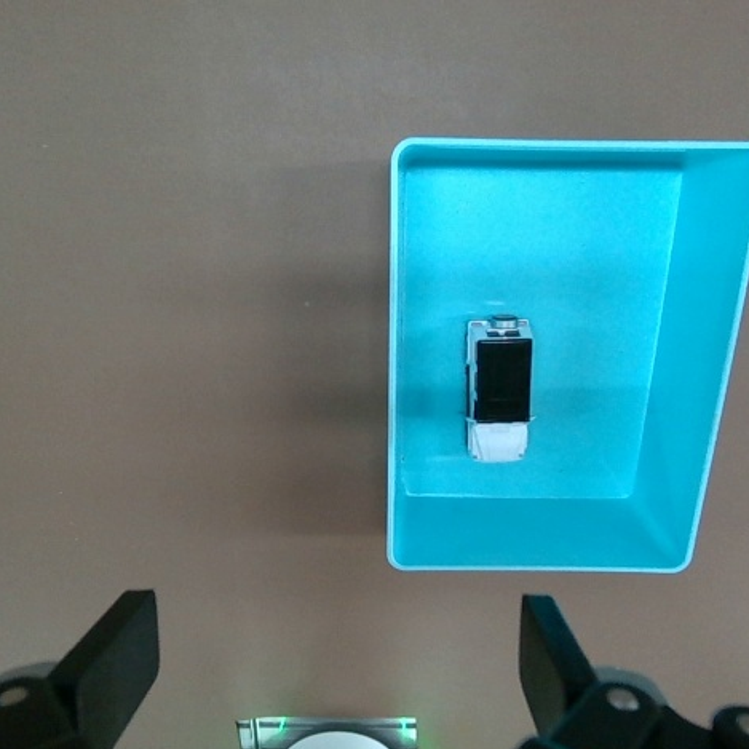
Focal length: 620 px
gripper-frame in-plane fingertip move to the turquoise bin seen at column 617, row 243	8 in to the right, 5 in up
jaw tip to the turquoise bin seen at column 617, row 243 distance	17 in
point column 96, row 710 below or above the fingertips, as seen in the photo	below
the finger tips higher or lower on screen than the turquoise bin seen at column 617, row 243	lower
